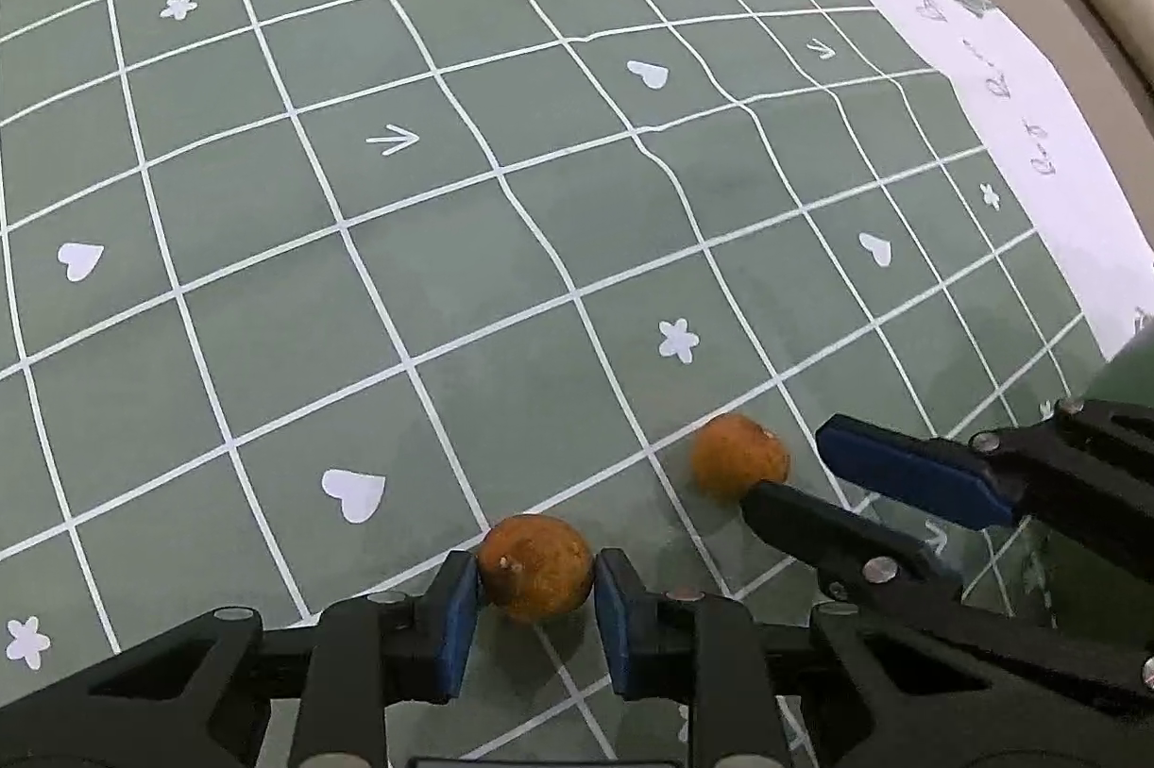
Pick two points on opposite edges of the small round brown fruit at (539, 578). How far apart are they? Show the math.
Actual size ≈ 2.3 cm
Endpoints: (522, 514), (550, 617)
Size in the image = √((550 − 522)² + (617 − 514)²) = 107 px
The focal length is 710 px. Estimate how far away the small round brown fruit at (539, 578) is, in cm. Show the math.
Depth = focal length × actual size ÷ size in the image = 710 × 2.3 ÷ 107 = 15.3 cm
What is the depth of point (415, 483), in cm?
17.2
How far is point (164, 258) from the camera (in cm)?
17.3
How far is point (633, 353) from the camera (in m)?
0.198
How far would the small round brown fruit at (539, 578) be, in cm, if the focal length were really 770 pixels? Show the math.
Depth = focal length × actual size ÷ size in the image = 770 × 2.3 ÷ 107 = 16.6 cm
